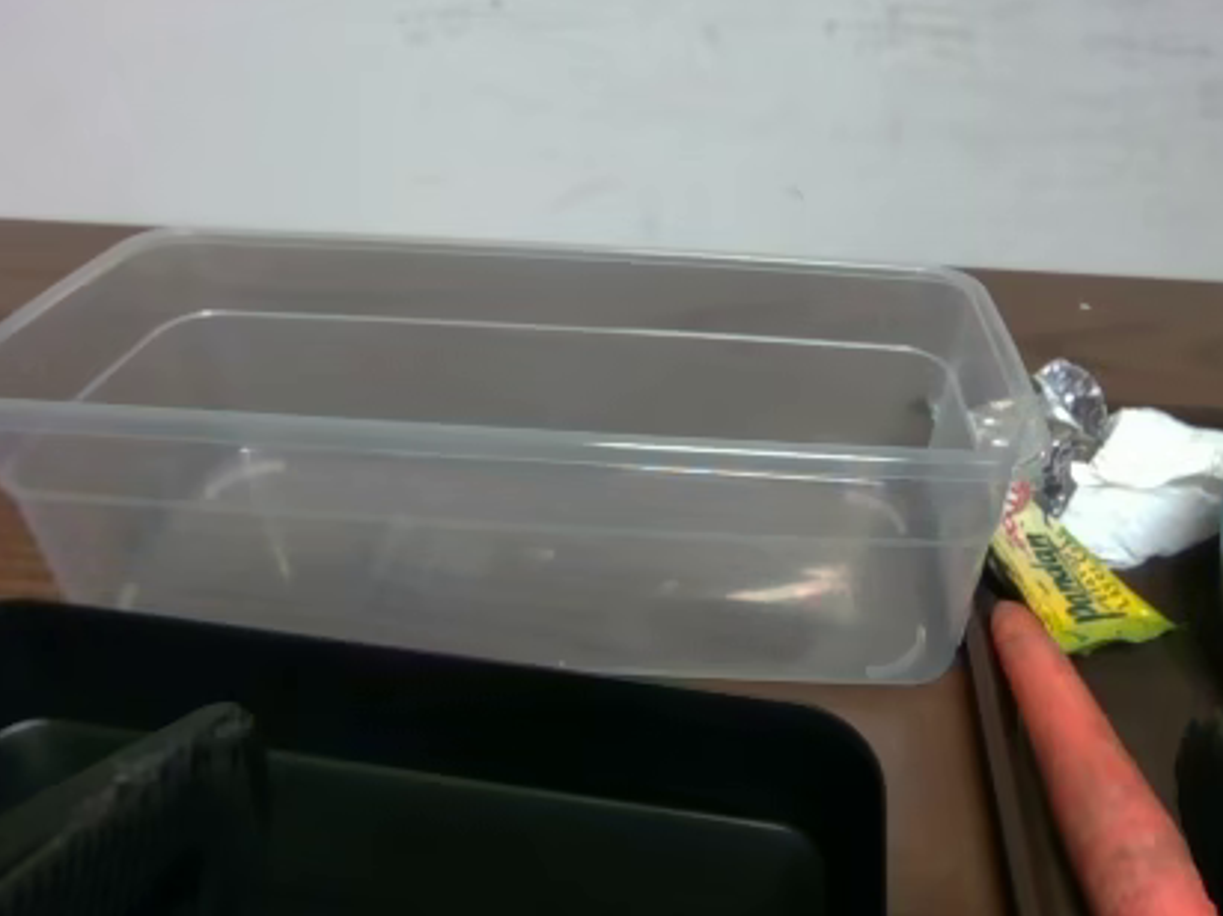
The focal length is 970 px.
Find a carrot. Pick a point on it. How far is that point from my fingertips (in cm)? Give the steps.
Where the fingertips would meet: at (724, 759), depth ≈ 9.5 cm
Carrot: at (1147, 893), depth ≈ 22.9 cm
Forward = object depth − fingertip depth = 22.9 − 9.5 = 13.4 cm
Right of the fingertips ≈ 10.0 cm
Down from the fingertips ≈ 8.0 cm
Distance = √(forward² + right² + down²) = √(13.4² + 10.0² + 8.0²) = 18.5 cm
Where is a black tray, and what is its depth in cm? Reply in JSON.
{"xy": [525, 807], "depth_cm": 27.1}
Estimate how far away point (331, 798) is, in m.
0.271
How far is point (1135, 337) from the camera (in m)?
0.544
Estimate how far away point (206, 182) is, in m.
0.605
